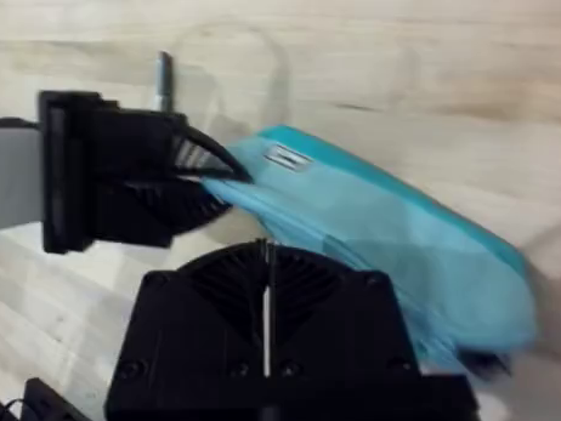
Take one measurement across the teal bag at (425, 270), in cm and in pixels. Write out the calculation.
Physical size: about 22.4 cm
Edges: (256, 136), (521, 347)
Size in the image = sqrt((521 - 256)^2 + (347 - 136)^2) = 339 px
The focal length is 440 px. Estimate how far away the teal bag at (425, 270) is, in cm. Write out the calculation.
Depth = focal length * physical size / size in the image = 440 * 22.4 / 339 = 29.1 cm
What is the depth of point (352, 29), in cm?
34.6
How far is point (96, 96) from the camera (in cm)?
28.6
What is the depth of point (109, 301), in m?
0.492
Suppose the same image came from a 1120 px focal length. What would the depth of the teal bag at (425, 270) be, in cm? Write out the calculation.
Depth = focal length * physical size / size in the image = 1120 * 22.4 / 339 = 74.0 cm
